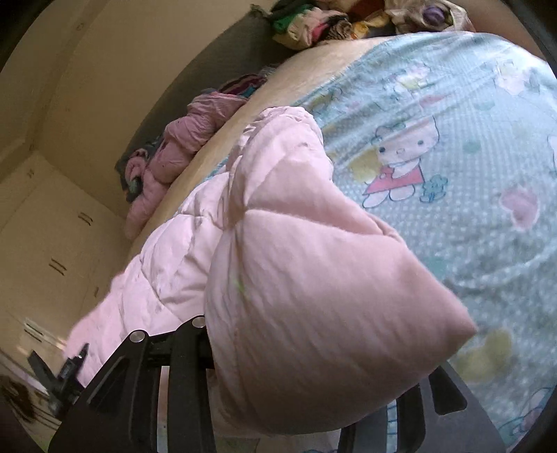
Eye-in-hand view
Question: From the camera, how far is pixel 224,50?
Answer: 1.34 m.

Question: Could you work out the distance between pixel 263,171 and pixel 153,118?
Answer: 2.20 m.

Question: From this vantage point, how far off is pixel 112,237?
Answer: 2.16 m.

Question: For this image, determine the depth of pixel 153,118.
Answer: 1.64 m.

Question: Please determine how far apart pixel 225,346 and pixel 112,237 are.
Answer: 2.96 m.

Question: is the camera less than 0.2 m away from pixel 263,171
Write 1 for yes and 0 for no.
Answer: 1

